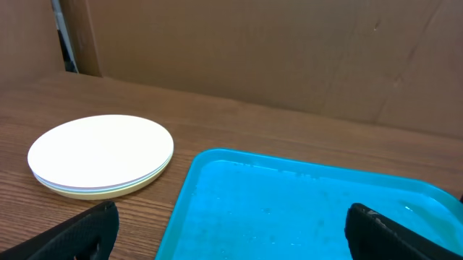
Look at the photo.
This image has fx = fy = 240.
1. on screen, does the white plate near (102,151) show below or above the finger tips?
Above
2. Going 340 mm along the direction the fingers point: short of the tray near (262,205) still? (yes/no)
No
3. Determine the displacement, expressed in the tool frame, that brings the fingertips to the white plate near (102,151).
Left: 205 mm, down: 118 mm, forward: 243 mm
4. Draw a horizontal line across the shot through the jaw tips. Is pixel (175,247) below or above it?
Below
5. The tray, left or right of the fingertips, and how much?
Right: 41 mm
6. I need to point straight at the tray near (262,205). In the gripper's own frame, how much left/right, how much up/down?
Right: 41 mm, down: 157 mm
